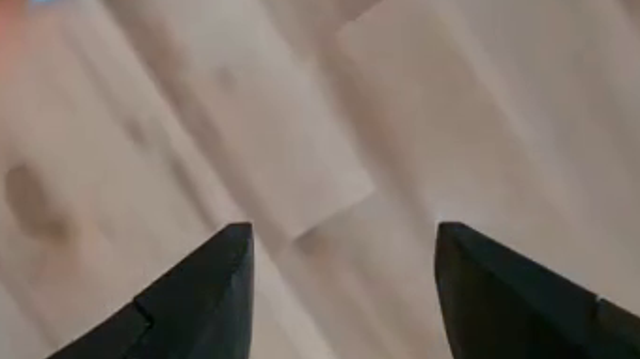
Question: Please determine how far apart the surface at (612, 333) and the surface at (390, 40) are. Use a full sentence.
Answer: The distance from the surface at (612, 333) to the surface at (390, 40) is 13.3 cm.

Question: How far do you reckon the surface at (407, 324) is from the surface at (497, 200)? Use a full sentence.
Answer: The surface at (407, 324) and the surface at (497, 200) are 5.1 cm apart.

Question: Could you figure out which of the surface at (390, 40) and the surface at (612, 333) is farther away? Use a full sentence.
Answer: From the camera's viewpoint, the farther of the surface at (390, 40) and the surface at (612, 333) is the surface at (390, 40).

Question: What's the camera depth reading for the surface at (561, 320)? Use a full sentence.
Answer: From where the picture was taken, the surface at (561, 320) is about 7.0 cm away.

Question: Find the distance between the surface at (497, 200) and the camera. Use a full sentence.
Answer: From the viewpoint of this photo, the surface at (497, 200) is 19.3 cm away.

Question: What depth would a depth sensor at the camera report for the surface at (407, 324)? Use a full sentence.
Answer: From where the picture was taken, the surface at (407, 324) is about 20.7 cm away.

Question: Depth to the surface at (236, 220), please. Use a full sentence.
Answer: Relative to the camera, the surface at (236, 220) sits at a depth of 20.6 cm.

